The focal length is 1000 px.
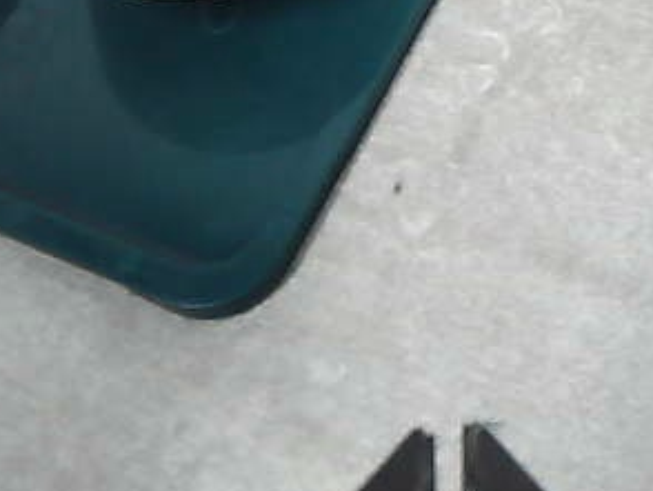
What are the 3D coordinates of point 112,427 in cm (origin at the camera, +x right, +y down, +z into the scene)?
(-5.8, 5.0, 28.9)

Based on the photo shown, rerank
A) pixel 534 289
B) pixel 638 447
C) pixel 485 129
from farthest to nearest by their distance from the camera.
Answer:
pixel 485 129, pixel 534 289, pixel 638 447

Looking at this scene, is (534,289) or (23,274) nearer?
(534,289)

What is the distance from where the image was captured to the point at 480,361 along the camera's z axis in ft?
0.90

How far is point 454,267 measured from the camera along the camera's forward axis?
0.941 feet

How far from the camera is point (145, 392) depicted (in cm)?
29.1

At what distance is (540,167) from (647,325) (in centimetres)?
5.7

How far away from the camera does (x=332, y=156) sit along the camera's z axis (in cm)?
30.1

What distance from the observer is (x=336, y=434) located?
27.5cm

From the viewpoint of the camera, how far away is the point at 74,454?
28.8 centimetres

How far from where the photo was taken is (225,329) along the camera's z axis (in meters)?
0.29

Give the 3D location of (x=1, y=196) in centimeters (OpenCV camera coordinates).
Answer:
(-9.7, -1.5, 31.8)

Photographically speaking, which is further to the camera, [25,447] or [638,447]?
[25,447]

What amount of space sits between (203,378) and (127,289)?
0.122 feet

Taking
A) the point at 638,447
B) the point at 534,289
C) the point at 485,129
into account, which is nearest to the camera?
the point at 638,447

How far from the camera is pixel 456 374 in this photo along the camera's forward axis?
0.900ft

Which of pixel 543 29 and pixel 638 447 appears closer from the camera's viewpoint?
pixel 638 447

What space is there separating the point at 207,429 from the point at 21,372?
5.9 centimetres

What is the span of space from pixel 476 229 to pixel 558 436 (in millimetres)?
64

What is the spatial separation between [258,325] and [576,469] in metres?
0.10

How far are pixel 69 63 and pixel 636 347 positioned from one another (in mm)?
201

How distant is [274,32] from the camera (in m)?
0.33

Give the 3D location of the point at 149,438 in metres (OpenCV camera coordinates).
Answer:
(-0.048, 0.053, 0.285)
